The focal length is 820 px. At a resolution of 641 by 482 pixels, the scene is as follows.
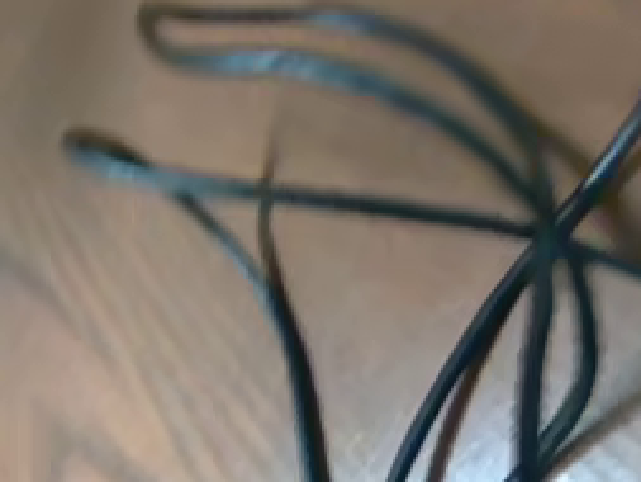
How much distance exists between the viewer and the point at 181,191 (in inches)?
11.18

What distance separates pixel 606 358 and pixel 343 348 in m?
0.074

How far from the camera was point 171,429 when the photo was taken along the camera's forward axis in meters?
0.259

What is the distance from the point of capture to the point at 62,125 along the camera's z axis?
0.341m

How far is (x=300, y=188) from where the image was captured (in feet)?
0.818

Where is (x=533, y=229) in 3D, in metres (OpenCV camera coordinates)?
(0.052, -0.003, 0.198)

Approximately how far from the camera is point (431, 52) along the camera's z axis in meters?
0.231

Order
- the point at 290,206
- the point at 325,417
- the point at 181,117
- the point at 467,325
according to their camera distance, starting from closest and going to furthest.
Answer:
1. the point at 467,325
2. the point at 325,417
3. the point at 290,206
4. the point at 181,117

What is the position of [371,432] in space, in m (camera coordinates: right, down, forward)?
(0.013, 0.050, 0.212)

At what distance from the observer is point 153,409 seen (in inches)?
10.48

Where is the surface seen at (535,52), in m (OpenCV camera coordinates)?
(0.055, -0.048, 0.210)

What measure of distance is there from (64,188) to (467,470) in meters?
0.205

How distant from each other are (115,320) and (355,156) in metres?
0.109

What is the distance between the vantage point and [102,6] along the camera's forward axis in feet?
1.124

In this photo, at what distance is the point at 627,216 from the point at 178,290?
14.8cm

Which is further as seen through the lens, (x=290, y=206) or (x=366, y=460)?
(x=290, y=206)

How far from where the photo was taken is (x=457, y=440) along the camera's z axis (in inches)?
7.73

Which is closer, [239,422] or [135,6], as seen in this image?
[239,422]

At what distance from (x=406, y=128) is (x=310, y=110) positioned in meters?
0.038

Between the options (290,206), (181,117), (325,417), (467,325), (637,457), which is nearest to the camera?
(637,457)

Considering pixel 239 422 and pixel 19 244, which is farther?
pixel 19 244

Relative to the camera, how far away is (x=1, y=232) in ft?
1.148

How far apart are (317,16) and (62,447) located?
0.172 m
